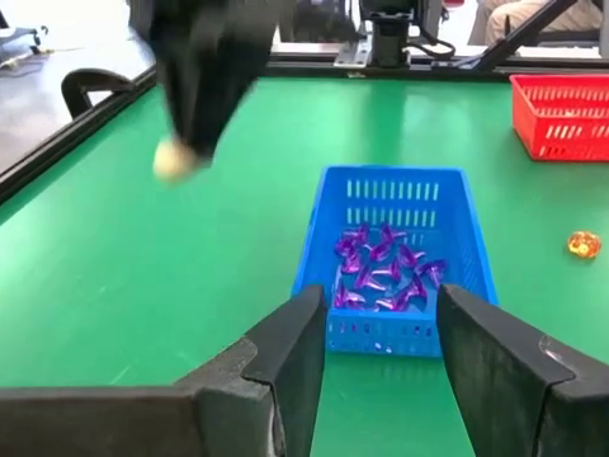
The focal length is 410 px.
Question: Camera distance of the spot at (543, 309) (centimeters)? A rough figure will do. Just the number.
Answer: 27

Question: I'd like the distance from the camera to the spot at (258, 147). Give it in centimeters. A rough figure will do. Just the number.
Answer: 49

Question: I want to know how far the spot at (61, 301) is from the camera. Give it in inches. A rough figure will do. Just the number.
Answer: 12

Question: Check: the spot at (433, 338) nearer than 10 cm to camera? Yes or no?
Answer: no

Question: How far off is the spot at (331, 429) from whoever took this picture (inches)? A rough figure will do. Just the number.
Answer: 9

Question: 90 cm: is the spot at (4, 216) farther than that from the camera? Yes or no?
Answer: no

